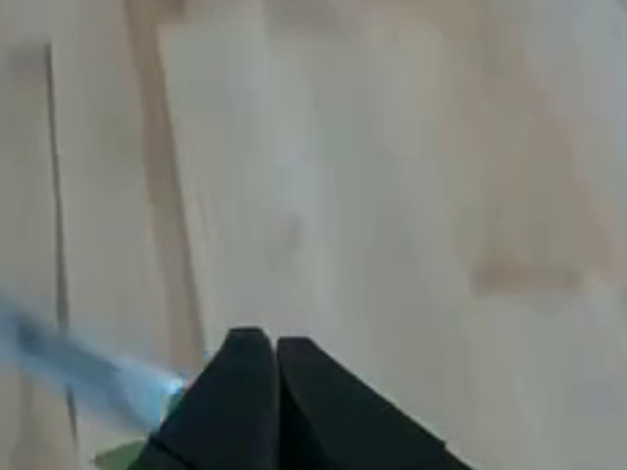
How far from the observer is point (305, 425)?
0.083 m

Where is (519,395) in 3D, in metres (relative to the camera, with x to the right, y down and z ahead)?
(0.060, 0.047, 0.273)

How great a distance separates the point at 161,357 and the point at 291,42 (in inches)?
5.48

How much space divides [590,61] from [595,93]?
0.051ft

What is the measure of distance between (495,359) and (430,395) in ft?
0.077

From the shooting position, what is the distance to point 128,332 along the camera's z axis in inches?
11.06

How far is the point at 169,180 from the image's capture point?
12.26 inches

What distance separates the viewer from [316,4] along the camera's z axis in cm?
35.6

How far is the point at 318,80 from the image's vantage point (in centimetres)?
33.6

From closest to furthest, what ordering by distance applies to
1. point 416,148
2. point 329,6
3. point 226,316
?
point 226,316 < point 416,148 < point 329,6

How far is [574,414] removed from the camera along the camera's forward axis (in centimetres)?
27.0

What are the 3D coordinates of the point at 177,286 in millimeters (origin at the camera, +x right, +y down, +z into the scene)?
(-46, 17, 290)

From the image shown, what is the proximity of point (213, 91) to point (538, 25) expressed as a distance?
127 mm

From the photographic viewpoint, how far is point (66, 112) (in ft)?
1.076

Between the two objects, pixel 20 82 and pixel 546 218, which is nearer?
pixel 546 218

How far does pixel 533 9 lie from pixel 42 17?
0.647 ft

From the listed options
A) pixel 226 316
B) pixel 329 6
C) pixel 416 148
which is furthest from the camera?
pixel 329 6

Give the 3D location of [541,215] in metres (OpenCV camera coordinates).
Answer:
(0.074, -0.006, 0.305)

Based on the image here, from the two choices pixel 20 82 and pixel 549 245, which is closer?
pixel 549 245

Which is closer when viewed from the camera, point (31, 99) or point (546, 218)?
point (546, 218)

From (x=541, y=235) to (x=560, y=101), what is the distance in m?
0.057

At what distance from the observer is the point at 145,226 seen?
30.2cm

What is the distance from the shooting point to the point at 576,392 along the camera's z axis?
27.4 centimetres
